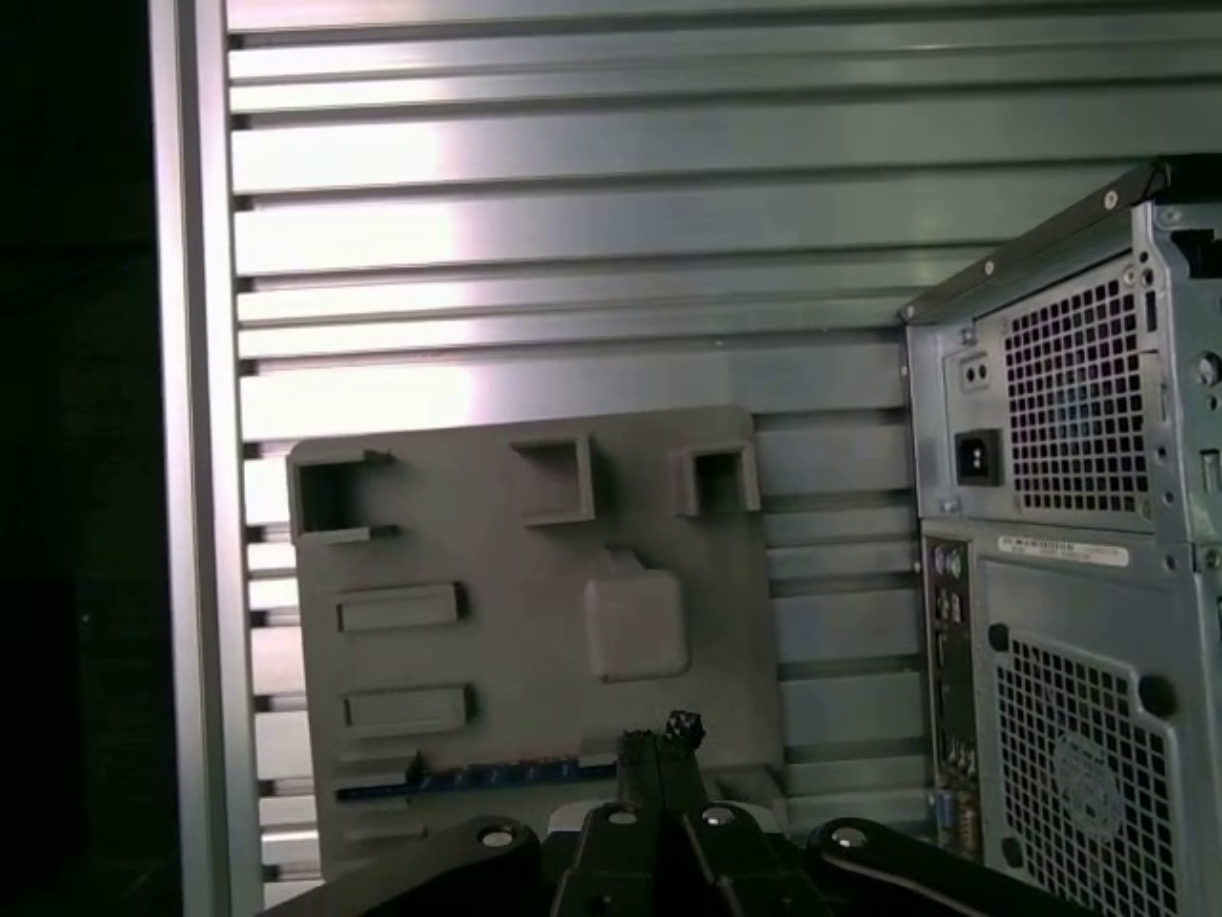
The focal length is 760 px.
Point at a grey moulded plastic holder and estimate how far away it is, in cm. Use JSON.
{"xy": [325, 478], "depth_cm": 33.6}
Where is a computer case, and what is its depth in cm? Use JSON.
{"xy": [1066, 358], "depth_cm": 26.1}
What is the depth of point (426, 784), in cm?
33.0
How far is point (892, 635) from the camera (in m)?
0.361
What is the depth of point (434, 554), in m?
0.351
